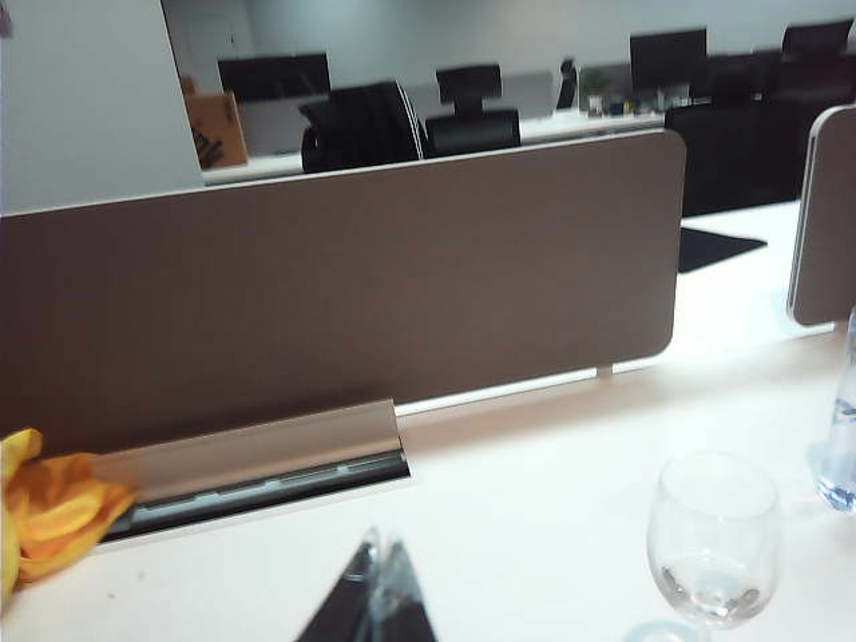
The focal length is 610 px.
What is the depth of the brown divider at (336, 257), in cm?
78.8
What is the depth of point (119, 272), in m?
0.672
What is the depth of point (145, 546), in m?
0.652
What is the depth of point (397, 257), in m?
0.738
